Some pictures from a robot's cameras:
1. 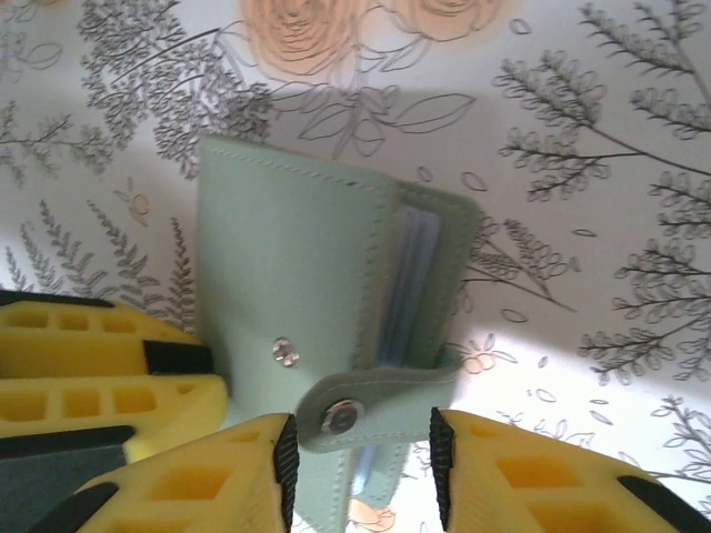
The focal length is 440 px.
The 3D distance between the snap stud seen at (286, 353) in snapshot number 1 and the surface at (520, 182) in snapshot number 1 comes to 7.6 cm.
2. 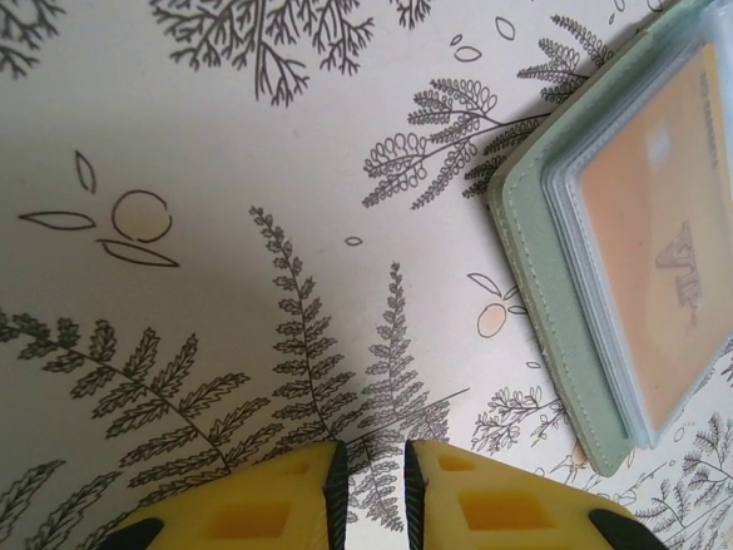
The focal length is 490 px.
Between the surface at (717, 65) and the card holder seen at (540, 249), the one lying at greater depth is the surface at (717, 65).
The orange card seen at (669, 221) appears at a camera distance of 11.3 cm.
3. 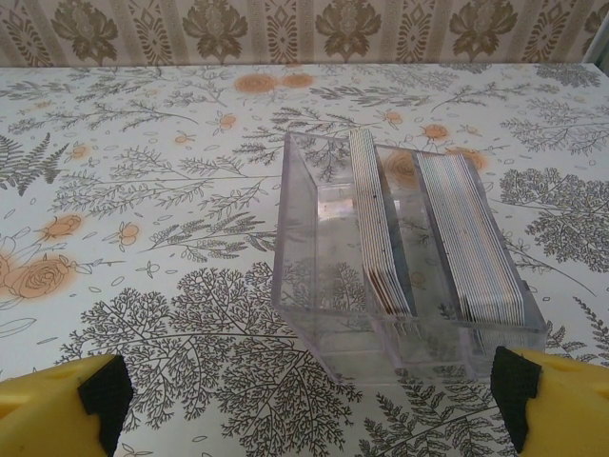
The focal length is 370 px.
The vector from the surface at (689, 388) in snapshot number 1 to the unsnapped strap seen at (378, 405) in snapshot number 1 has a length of 7.5 cm.
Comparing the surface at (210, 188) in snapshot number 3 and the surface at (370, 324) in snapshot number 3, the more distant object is the surface at (210, 188) in snapshot number 3.
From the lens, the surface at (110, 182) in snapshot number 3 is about 26.3 cm away.
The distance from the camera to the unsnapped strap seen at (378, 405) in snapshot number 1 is 10.5 cm.
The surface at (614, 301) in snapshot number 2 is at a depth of 10.7 cm.
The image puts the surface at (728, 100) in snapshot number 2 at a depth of 12.7 cm.
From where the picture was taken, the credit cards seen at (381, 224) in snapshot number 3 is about 14.0 cm away.
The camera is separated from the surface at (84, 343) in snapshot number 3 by 18.2 cm.
